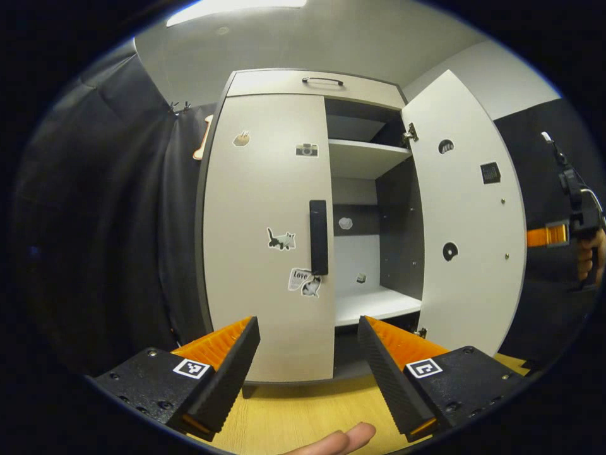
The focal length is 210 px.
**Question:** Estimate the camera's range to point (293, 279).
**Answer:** 35.4 cm.

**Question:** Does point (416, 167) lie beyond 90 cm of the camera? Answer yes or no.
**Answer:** No.

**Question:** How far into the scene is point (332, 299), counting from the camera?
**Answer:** 36.0 cm.

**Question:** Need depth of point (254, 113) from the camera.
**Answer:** 37.5 cm.

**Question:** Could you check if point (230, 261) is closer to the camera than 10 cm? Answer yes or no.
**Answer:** No.

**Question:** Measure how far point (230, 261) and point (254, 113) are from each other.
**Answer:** 35.9 cm.

